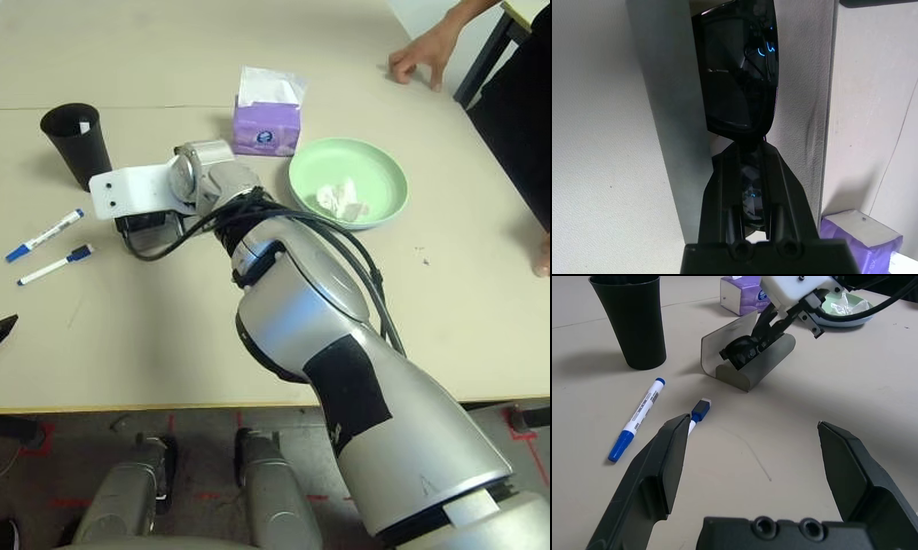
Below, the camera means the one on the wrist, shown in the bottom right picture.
[request] What's the length of the vector from the surface at [794, 396] to the surface at [852, 470]? Give it in inches. Number only.
[reply] 9.3
[request] What's the length of the vector from the surface at [567, 343] to the surface at [870, 395]? Give it in inches. Number only.
[reply] 20.4
[request] What's the length of the vector from the surface at [649, 380] to the surface at [849, 498]? Give it in inches. Number only.
[reply] 12.0
[request] Which lies at a shorter distance from the camera: the surface at [849, 498] or the surface at [794, 396]?
[reply] surface at [849, 498]
[request] How far away from the viewer does the surface at [852, 470] sit? Give it in inches. Number only.
[reply] 3.5
[request] How far is the surface at [567, 343] from where the picture was taken? Give it in inches. Number only.
[reply] 16.0
[request] Am I right that the surface at [870, 395] is closer to the camera than the surface at [893, 503], or not? (yes/no)
[reply] No
